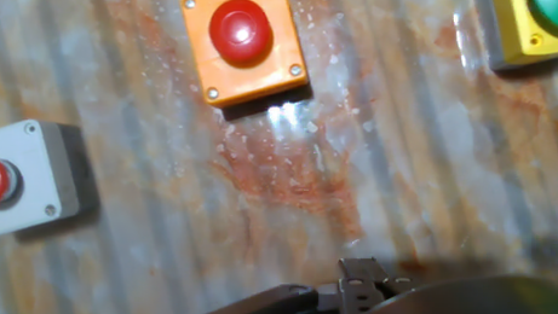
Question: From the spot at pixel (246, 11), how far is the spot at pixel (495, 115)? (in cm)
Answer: 21.0 cm

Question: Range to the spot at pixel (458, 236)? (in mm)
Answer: 423 mm

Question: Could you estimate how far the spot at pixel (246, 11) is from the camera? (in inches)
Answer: 13.7 in

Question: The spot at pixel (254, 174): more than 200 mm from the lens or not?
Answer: yes

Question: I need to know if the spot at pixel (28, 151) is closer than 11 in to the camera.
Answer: no

